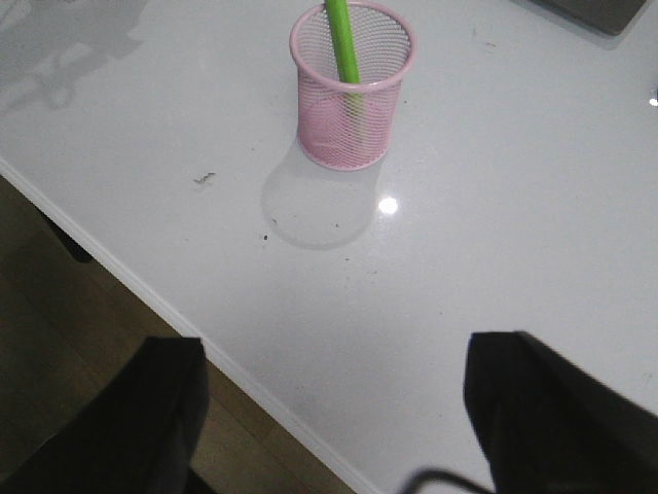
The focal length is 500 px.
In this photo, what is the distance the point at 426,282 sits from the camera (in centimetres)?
38.0

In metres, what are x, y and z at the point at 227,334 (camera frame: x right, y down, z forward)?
(-0.069, 0.070, 0.356)

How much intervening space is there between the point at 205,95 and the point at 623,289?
378 mm

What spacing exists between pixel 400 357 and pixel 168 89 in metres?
0.309

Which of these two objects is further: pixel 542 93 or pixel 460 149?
pixel 542 93

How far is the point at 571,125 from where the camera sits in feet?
1.493

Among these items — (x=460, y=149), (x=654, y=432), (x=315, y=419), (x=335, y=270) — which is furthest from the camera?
(x=460, y=149)

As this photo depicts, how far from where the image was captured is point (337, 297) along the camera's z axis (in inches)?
14.63

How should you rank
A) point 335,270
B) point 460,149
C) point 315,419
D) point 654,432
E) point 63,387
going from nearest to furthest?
point 654,432 → point 315,419 → point 335,270 → point 460,149 → point 63,387

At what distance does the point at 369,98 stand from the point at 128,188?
0.677 ft

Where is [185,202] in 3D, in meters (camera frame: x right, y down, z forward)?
(-0.112, -0.026, 0.404)

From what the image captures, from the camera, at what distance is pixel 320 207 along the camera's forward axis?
0.407 metres

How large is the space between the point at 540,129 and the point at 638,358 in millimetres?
205

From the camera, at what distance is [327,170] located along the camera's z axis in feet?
1.390

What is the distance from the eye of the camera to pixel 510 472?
0.087 m

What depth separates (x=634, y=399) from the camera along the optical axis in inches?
13.58

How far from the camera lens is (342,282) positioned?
37.7 cm

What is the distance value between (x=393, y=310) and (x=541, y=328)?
107mm

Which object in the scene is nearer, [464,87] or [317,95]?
[317,95]

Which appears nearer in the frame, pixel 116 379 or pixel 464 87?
pixel 116 379

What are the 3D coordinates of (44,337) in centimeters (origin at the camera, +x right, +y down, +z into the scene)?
(-65.3, 23.7, 118.7)

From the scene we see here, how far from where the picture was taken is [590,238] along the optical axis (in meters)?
0.402
